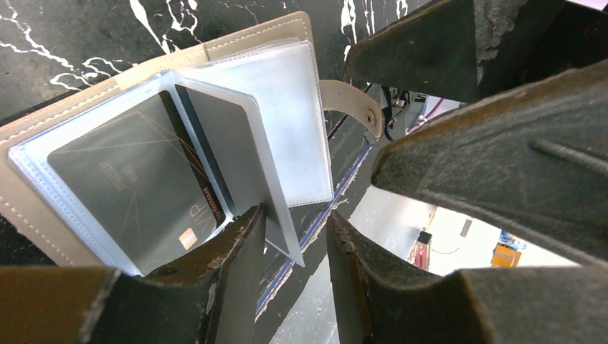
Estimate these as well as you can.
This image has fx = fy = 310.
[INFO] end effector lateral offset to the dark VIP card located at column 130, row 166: Left 6.9 centimeters
